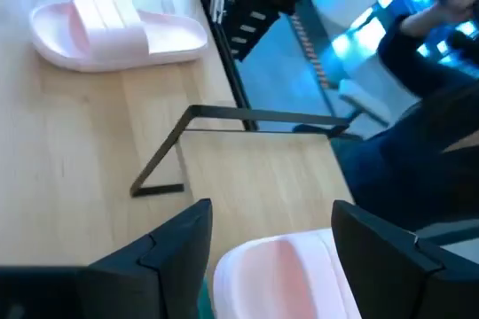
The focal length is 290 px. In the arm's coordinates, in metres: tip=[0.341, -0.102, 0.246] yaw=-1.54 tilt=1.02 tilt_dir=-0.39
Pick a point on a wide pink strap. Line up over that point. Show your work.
Wide pink strap: pixel (106, 18)
Spot straight below the gripper: (120, 289)
Offset right in the image ≈ -0.099 m
Offset up in the image ≈ 0.306 m
Image right, in the arm's axes = (cos(yaw), sin(yaw)) = (cos(-1.54), sin(-1.54)) = (0.031, -1.000)
Image up, in the arm's axes = (-sin(yaw), cos(yaw)) = (1.000, 0.031)
Move = offset right × image right + offset up × image up = -0.099 × (0.031, -1.000) + 0.306 × (1.000, 0.031) = (0.303, 0.108) m
Target = tip + move = (0.341, -0.102) + (0.303, 0.108) = (0.644, 0.006) m
Distance to move = √(0.303² + 0.108²) = 0.322 m
Lined up before the move (within 0.02 m)? 0.322 ≥ 0.02, so no
